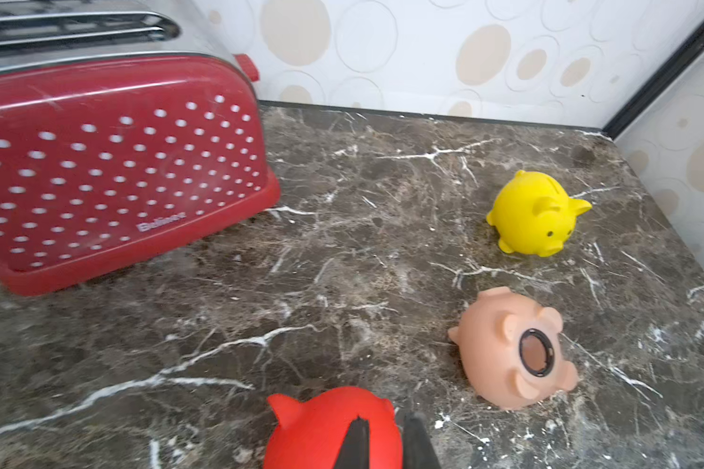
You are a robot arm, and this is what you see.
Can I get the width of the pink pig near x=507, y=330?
approx. 4 inches
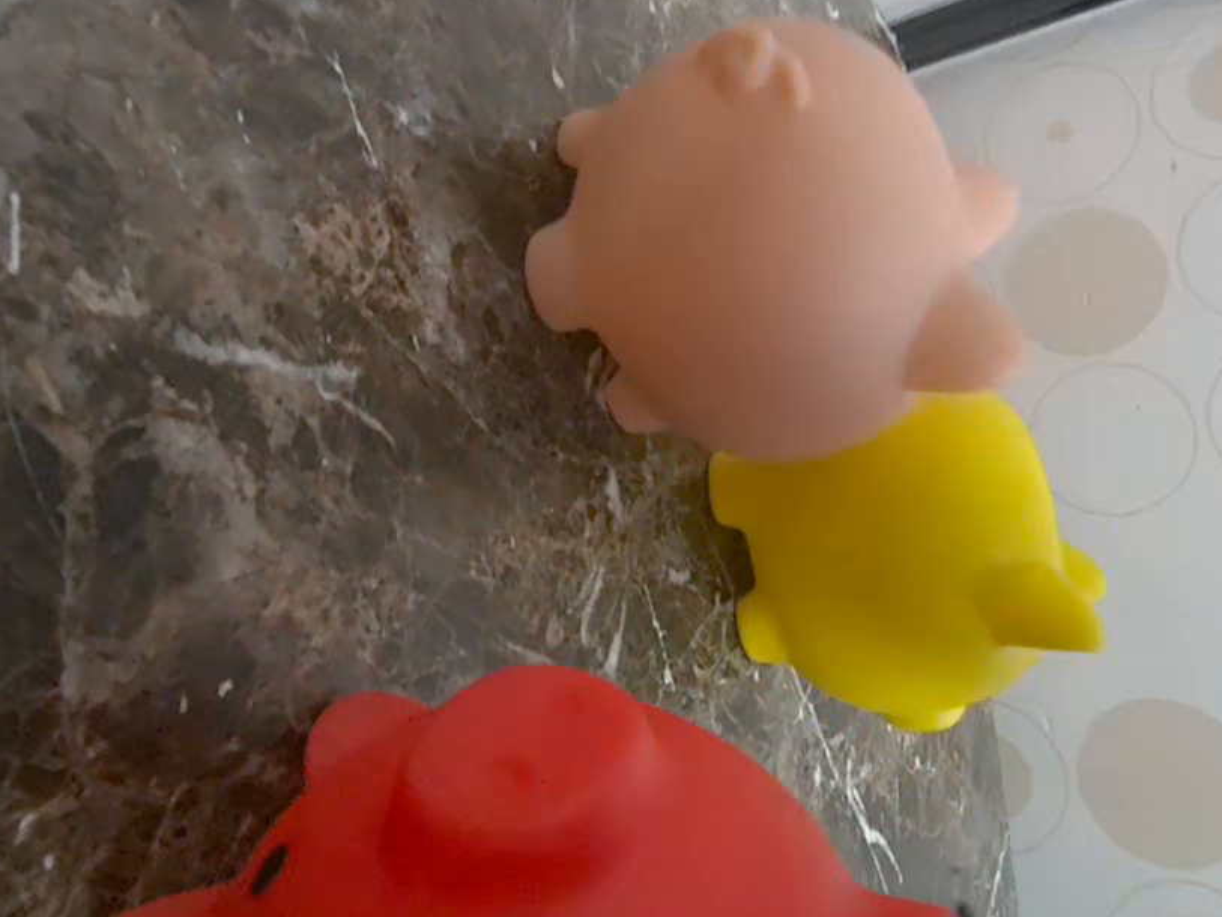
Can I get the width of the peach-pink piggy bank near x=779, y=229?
approx. 4 inches
